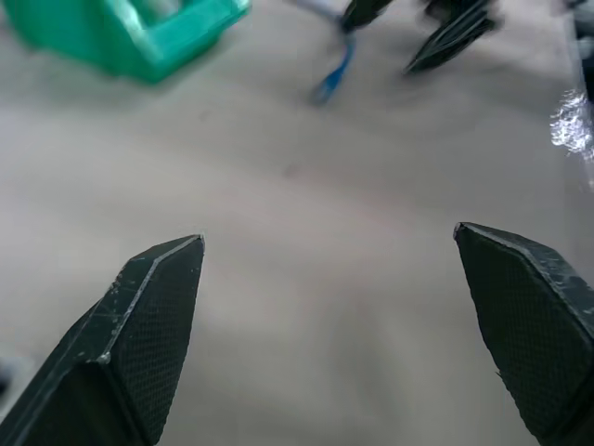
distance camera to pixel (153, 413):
0.07 m
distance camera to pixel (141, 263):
0.07 m
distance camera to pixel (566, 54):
0.34 m
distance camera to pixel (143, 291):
0.07 m
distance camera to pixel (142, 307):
0.07 m
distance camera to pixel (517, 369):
0.07 m
